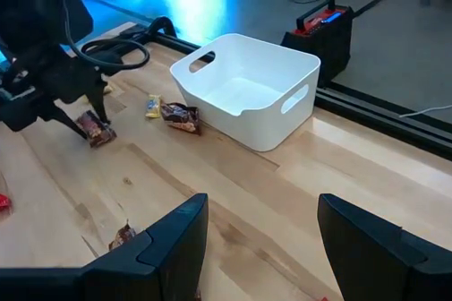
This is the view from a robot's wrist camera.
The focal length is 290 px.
tcp to the white bin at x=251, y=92 along the approach axis, how far
Round it.
Answer:
41 cm in the pointing direction.
